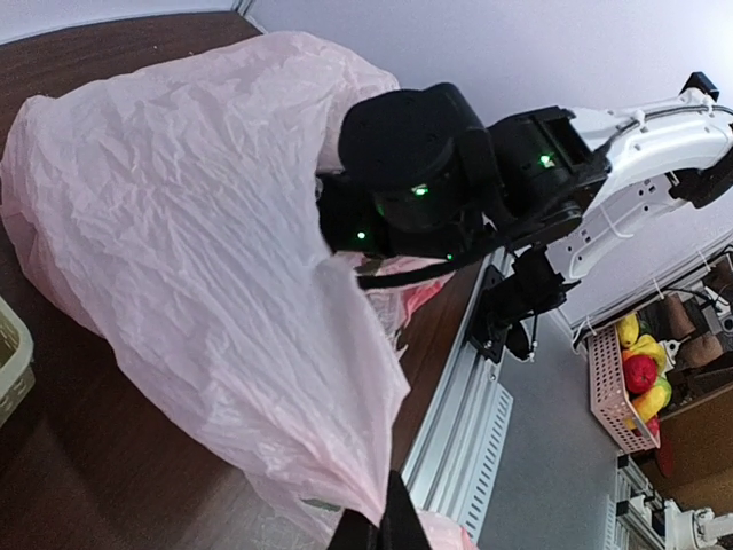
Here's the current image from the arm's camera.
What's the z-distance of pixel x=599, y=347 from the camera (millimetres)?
Approximately 737 millimetres
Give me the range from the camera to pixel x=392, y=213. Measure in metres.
Approximately 0.184 metres
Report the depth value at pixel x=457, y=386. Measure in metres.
Approximately 0.458 metres
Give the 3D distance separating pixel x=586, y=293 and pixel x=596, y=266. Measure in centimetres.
Approximately 6.8 centimetres
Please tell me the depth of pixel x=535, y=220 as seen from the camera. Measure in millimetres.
Approximately 204 millimetres
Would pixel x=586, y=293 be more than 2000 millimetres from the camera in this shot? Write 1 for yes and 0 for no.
0
